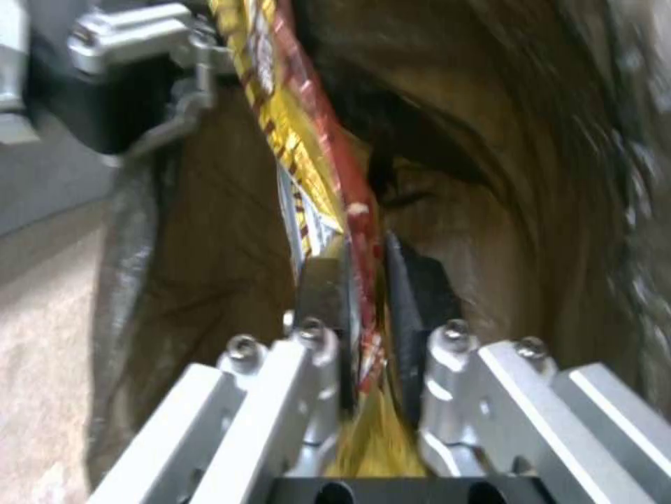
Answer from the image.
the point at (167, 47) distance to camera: 16.9 centimeters
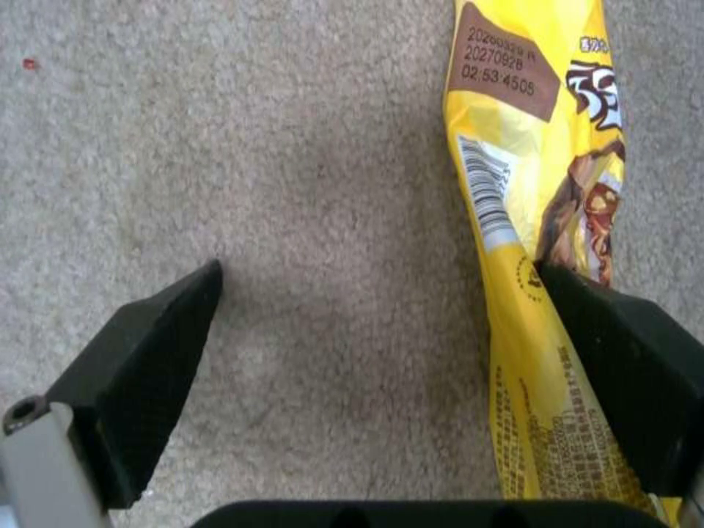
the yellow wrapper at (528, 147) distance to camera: 12.9 centimeters
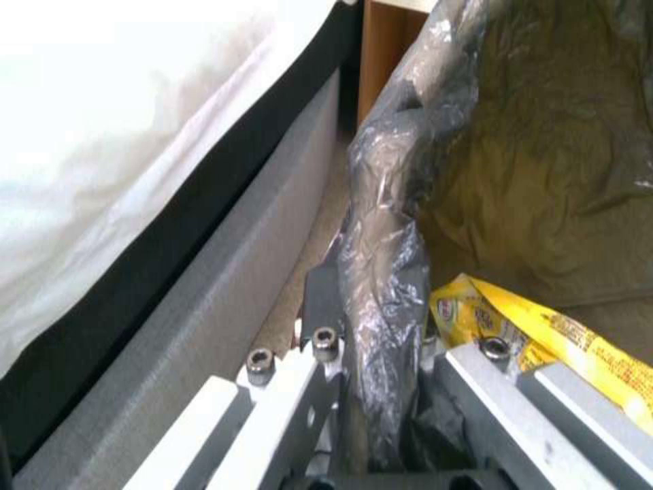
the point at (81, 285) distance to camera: 27.7 centimeters
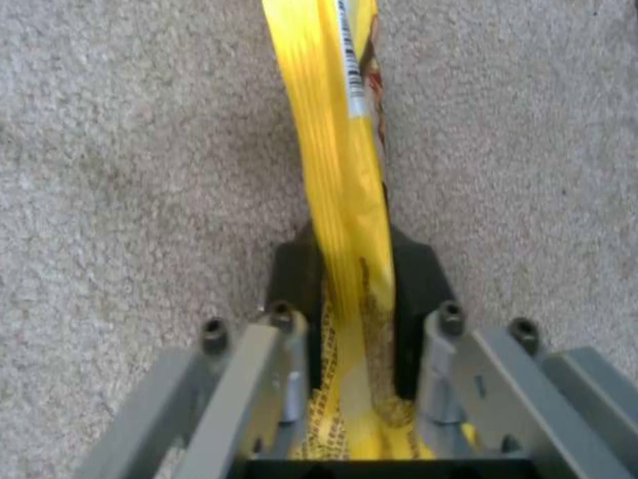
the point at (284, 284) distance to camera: 9.6 centimeters
